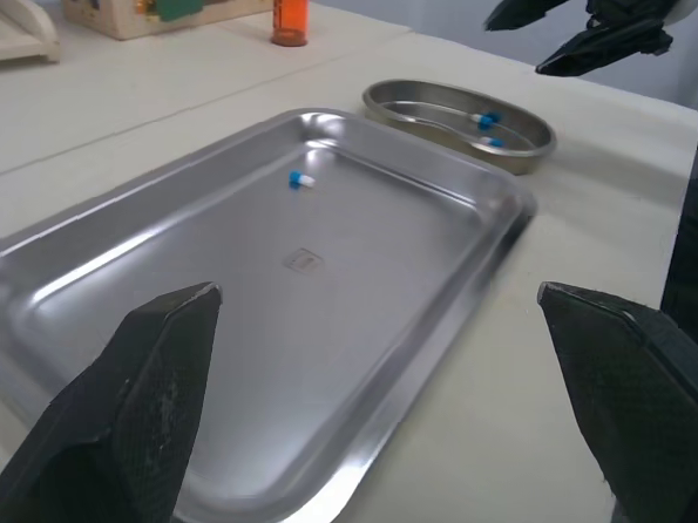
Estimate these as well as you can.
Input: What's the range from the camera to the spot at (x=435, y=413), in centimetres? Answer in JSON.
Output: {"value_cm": 20.9}
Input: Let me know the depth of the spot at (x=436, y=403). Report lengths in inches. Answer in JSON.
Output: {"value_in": 8.4}
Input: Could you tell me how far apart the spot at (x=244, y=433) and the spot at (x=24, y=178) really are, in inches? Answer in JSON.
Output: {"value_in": 9.8}
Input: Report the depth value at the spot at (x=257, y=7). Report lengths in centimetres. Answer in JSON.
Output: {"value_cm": 66.3}
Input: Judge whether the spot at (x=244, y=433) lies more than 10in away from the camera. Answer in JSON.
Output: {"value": false}
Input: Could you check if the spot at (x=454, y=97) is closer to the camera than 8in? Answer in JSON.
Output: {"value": false}
